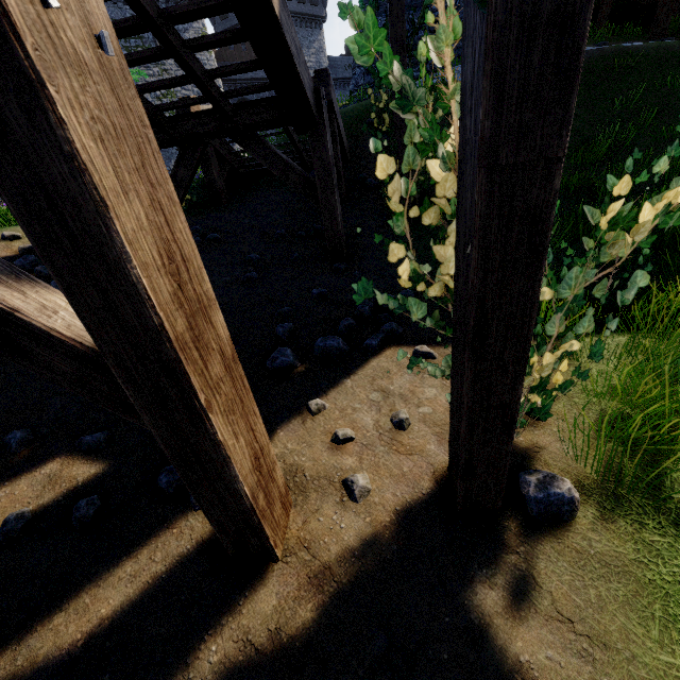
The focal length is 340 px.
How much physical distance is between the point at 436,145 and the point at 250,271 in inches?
182

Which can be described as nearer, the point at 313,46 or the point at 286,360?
the point at 286,360

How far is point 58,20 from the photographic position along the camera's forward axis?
0.83 metres

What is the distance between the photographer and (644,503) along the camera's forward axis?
79.5 inches

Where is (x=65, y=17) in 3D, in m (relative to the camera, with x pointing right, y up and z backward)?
(-0.68, 0.80, -0.85)

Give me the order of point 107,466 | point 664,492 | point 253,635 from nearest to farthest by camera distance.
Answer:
point 253,635 → point 664,492 → point 107,466

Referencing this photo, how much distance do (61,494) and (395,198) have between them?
9.60 ft

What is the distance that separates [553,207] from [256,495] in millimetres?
1766

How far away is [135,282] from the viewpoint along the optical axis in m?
1.03

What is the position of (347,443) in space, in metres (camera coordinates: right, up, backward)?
(0.06, -0.81, -2.64)

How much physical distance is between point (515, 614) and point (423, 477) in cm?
83

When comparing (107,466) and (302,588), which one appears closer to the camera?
(302,588)

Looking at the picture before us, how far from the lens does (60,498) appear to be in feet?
7.75

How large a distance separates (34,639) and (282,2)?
5.26 m

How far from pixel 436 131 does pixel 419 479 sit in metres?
2.05

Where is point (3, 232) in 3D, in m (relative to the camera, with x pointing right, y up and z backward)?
(-5.23, 1.68, -5.29)

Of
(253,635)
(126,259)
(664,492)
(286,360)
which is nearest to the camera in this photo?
(126,259)

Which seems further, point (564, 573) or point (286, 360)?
point (286, 360)

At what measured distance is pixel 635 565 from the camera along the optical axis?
177 centimetres

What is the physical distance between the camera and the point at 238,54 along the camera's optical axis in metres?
40.2

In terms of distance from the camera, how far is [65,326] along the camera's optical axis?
136cm

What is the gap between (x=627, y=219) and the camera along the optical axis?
179cm

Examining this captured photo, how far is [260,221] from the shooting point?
24.8 feet
